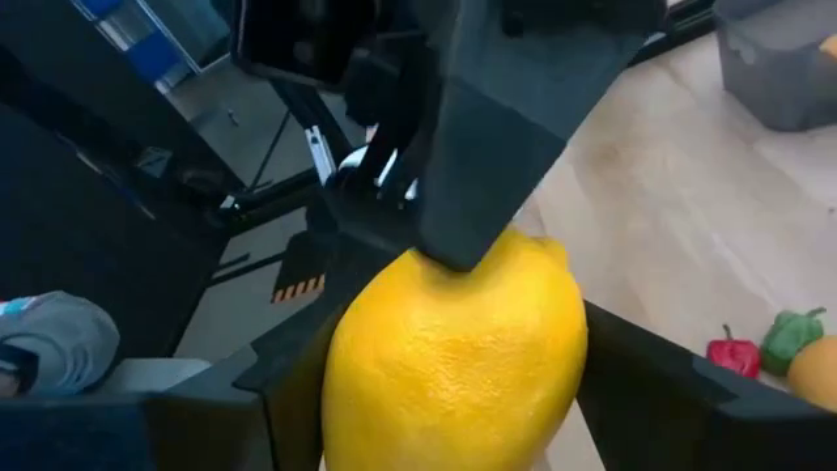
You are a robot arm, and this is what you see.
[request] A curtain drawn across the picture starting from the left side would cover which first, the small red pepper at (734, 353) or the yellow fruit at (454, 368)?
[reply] The yellow fruit.
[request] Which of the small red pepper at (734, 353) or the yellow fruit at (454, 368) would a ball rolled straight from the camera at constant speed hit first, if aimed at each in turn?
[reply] The yellow fruit.
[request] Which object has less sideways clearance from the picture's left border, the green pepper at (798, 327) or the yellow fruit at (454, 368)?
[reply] The yellow fruit.
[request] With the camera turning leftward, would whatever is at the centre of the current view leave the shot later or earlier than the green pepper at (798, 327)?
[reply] Later.
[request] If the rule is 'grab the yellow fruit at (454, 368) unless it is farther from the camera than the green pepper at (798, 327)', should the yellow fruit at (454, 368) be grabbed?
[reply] Yes.
